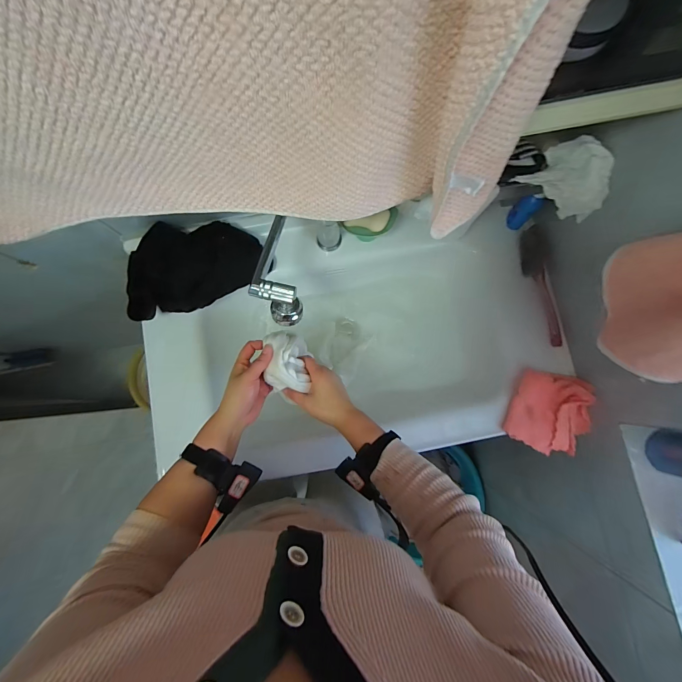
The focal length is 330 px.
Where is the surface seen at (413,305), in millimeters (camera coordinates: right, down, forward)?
(167, -81, 759)

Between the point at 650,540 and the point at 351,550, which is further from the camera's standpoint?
the point at 650,540

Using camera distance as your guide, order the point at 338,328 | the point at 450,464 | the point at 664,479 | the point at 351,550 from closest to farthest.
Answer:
the point at 351,550
the point at 664,479
the point at 338,328
the point at 450,464

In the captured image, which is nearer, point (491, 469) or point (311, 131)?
point (311, 131)

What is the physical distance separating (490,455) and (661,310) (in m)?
0.888

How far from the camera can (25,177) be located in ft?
0.915

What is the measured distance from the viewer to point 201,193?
32.1 cm

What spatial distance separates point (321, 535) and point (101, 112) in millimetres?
378

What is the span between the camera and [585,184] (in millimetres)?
464

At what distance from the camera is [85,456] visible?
1.380 metres

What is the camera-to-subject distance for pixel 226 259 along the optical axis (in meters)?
0.622

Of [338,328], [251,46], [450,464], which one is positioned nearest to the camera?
[251,46]

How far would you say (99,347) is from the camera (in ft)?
4.731

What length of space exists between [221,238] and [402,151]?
0.428 meters

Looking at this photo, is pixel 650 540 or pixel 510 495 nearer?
pixel 650 540

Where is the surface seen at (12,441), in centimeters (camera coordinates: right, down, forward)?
(-134.4, 41.1, 134.8)

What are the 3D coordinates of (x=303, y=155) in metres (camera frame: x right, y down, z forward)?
(-0.031, -0.151, 0.269)

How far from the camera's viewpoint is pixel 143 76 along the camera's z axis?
8.07 inches

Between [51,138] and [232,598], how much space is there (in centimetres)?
36.2

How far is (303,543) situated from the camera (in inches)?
11.39

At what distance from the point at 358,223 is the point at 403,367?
34.9 centimetres

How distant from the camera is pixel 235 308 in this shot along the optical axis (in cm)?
71.9

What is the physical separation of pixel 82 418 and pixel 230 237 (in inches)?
50.41
